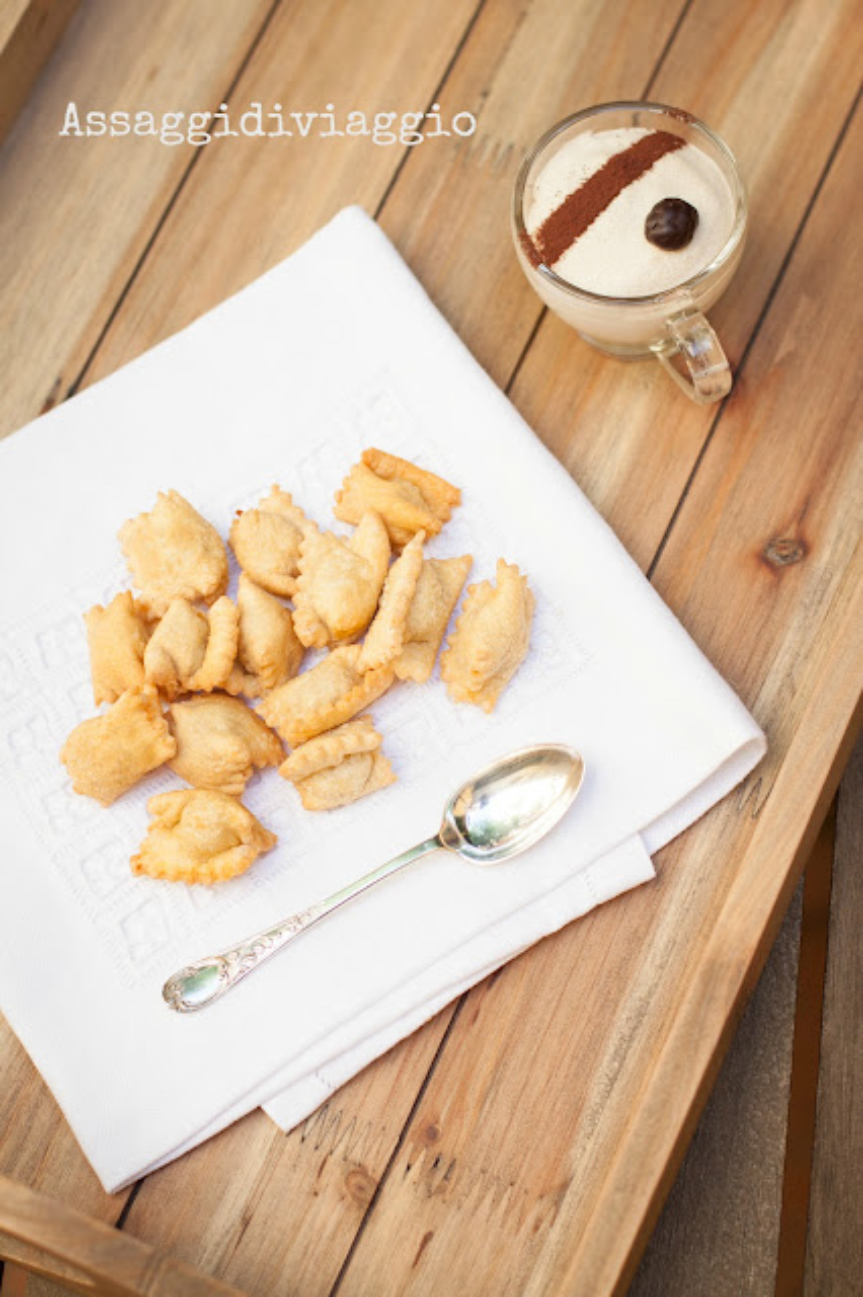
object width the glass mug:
6.7cm
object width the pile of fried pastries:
14.9cm
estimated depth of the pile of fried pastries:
59.1cm
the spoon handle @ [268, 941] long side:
9.5cm
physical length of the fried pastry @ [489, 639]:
4.5cm
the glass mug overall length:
9.8cm
